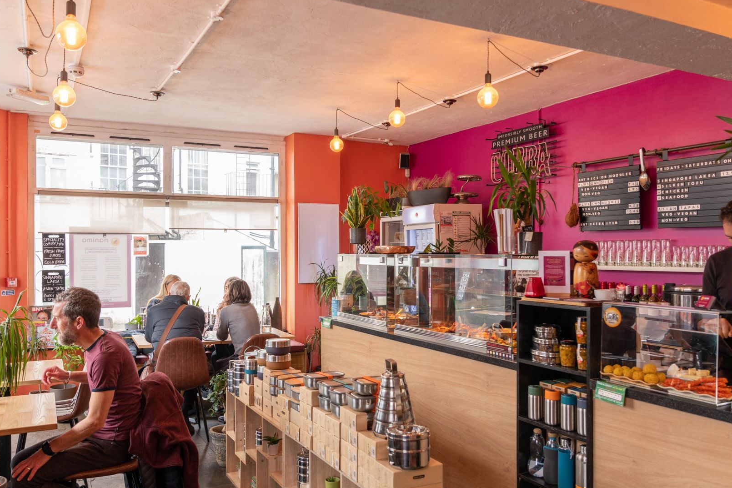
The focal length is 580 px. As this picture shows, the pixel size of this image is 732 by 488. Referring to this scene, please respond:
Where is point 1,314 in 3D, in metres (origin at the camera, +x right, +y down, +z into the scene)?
(-3.93, 0.75, 6.14)

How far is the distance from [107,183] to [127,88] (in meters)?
1.83

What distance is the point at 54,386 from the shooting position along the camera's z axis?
4042 millimetres

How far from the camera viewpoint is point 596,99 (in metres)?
5.71

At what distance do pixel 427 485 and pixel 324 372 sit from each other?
1.30 metres

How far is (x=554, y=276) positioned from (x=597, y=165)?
115 inches

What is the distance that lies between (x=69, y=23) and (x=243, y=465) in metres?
2.99

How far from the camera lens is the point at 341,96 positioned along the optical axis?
19.1ft

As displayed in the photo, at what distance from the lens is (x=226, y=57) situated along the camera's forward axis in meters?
4.61

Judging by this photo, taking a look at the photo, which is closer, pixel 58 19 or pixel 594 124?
pixel 58 19

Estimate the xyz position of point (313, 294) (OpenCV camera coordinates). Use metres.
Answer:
(-0.71, 0.68, 7.79)

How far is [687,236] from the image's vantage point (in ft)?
16.2

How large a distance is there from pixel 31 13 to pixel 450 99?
373 centimetres

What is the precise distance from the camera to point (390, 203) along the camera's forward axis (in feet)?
25.4

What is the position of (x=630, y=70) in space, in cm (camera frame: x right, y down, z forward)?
(220, -145, 498)

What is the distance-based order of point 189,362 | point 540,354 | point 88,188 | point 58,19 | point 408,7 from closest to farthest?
point 408,7
point 540,354
point 58,19
point 189,362
point 88,188

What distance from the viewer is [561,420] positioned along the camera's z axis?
3029 millimetres

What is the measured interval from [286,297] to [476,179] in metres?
2.91

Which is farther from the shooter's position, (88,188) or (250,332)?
(88,188)

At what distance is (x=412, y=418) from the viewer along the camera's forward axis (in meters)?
2.67

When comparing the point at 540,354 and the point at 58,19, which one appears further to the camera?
the point at 58,19

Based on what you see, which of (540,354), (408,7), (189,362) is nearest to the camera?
(408,7)

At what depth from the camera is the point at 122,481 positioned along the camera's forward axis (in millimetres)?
4294
